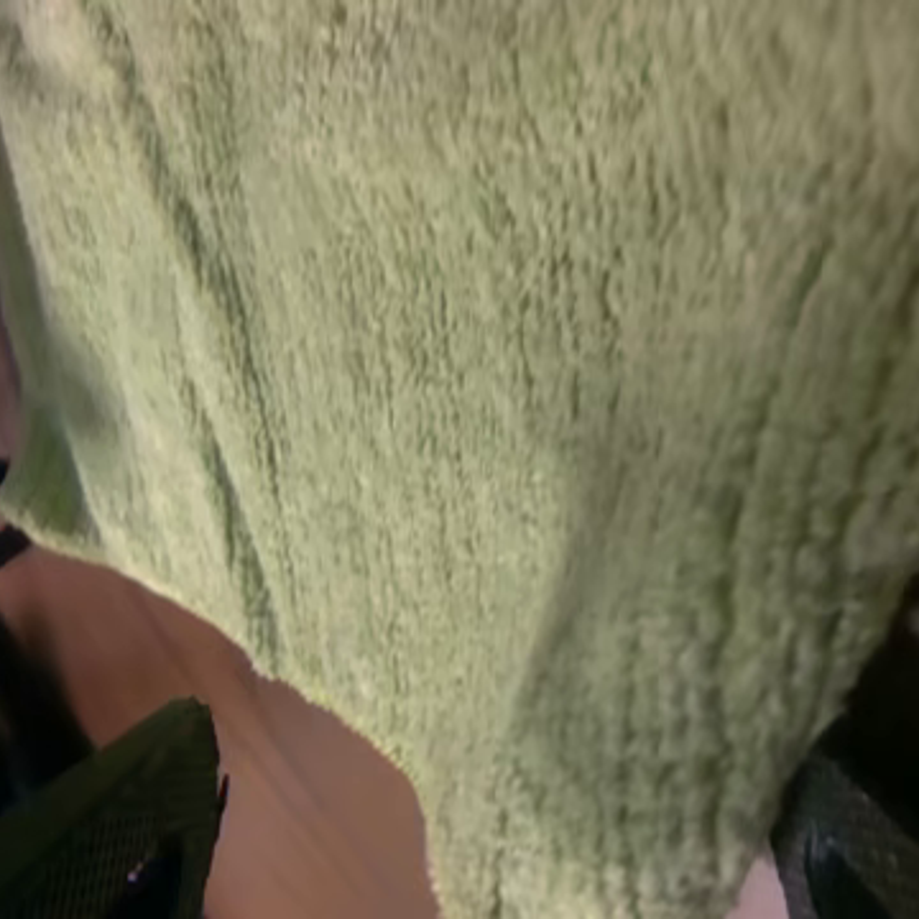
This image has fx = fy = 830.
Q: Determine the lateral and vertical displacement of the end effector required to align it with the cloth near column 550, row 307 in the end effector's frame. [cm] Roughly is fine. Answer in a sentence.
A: The horizontal and vertical correction to target the cloth is 1 cm right and 5 cm up.
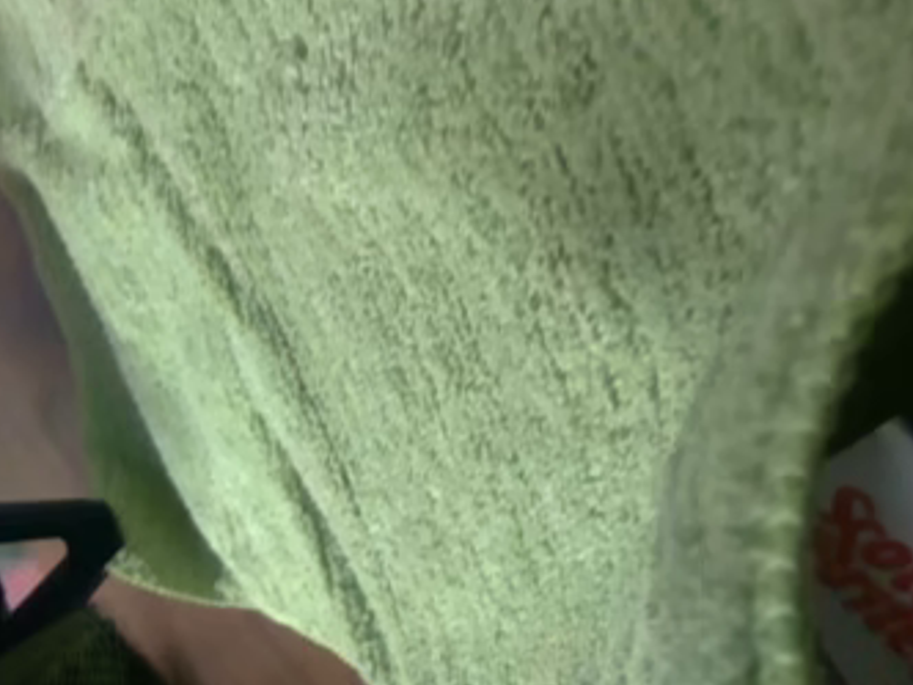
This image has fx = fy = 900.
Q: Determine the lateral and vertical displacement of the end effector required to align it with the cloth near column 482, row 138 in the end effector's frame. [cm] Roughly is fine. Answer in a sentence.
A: The horizontal and vertical correction to target the cloth is 0 cm right and 5 cm up.
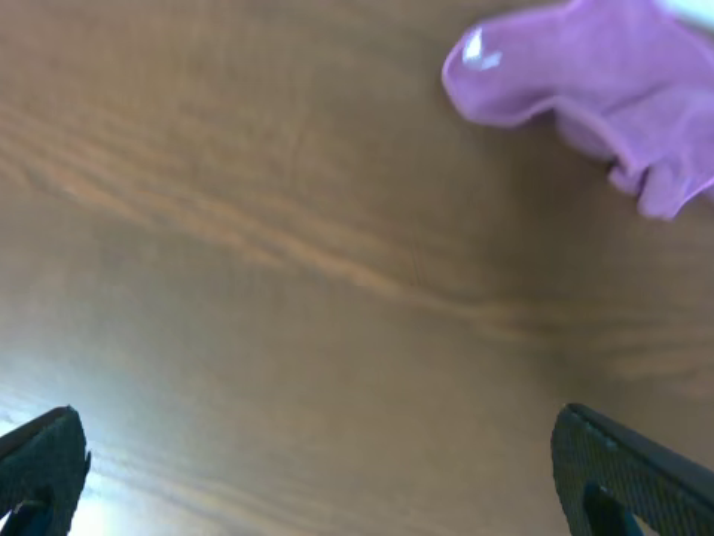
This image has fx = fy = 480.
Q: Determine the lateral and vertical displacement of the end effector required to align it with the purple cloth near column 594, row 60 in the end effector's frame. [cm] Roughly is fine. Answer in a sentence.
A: The horizontal and vertical correction to target the purple cloth is 23 cm right and 6 cm up.
